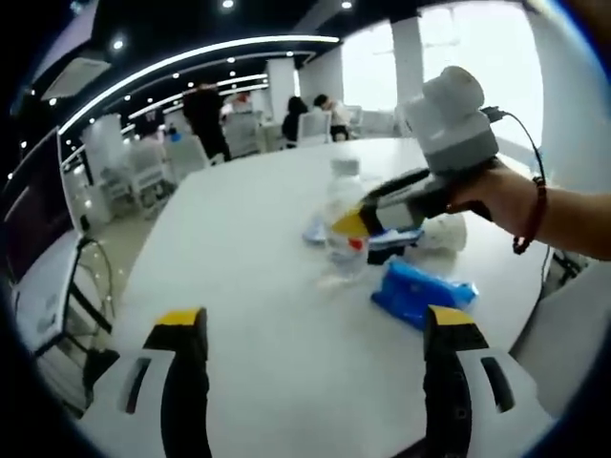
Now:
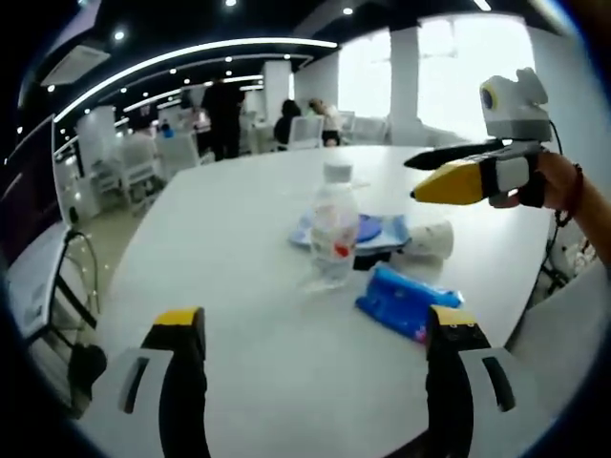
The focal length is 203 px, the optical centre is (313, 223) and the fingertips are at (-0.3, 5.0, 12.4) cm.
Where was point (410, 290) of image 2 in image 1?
[424, 284]
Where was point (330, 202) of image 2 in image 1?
[340, 197]
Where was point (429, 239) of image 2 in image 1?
[441, 231]
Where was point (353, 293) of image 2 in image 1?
[368, 287]
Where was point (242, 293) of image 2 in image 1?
[256, 290]
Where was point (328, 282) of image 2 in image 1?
[343, 277]
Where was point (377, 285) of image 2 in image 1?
[392, 280]
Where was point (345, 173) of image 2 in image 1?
[353, 167]
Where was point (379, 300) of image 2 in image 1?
[394, 294]
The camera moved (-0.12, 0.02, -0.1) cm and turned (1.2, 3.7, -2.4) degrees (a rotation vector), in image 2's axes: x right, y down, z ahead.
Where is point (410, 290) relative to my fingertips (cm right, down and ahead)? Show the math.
Same point in image 1: (424, 284)
Lens distortion: too large to triangulate
Depth by eye ≈ 22.4 cm
Right of the camera ≈ 12.1 cm
Down from the camera ≈ 8.4 cm
From the fingertips = (right, down, depth) − fingertips = (12.1, 8.4, 22.4) − (-0.3, 5.0, 12.4) = (12.4, 3.4, 10.0) cm
Between the fingers? no
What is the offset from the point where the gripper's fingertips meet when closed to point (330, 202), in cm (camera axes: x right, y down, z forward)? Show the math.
Same point in image 1: (340, 197)
Lens distortion: small
Corrected for the turn = (340, 197) rotated by (-1.2, -3.7, 2.4) degrees = (328, 202)
Parallax in x = 328 − 330 = -2 px, too small to triangulate
Depth by eye ≈ 21.8 cm
Right of the camera = (x − centre x) × depth ÷ focal length = (330 − 313) × 21.8 ÷ 203 = 1.8 cm
Down from the camera = (y − centre y) × depth ÷ focal length = (202 − 223) × 21.8 ÷ 203 = -2.3 cm
From the fingertips = (right, down, depth) − fingertips = (1.8, -2.3, 21.8) − (-0.3, 5.0, 12.4) = (2.1, -7.3, 9.4) cm
Between the fingers? no
